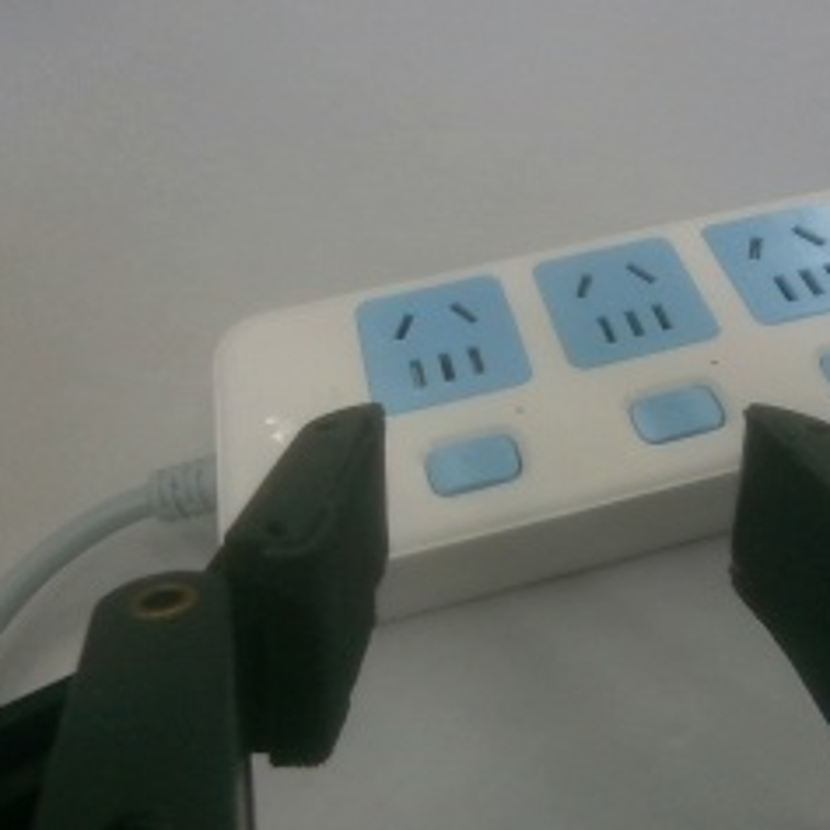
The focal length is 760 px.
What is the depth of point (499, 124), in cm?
26.1
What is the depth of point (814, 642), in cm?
8.0
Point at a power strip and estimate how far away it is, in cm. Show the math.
Pixel: (562, 365)
Edge pixels: (577, 246), (645, 547)
Apparent size = √((645 − 577)² + (547 − 246)²) = 309 px
Actual size ≈ 7.2 cm
Depth = focal length × actual size ÷ apparent size = 760 × 7.2 ÷ 309 = 17.7 cm
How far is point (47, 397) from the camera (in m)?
0.203
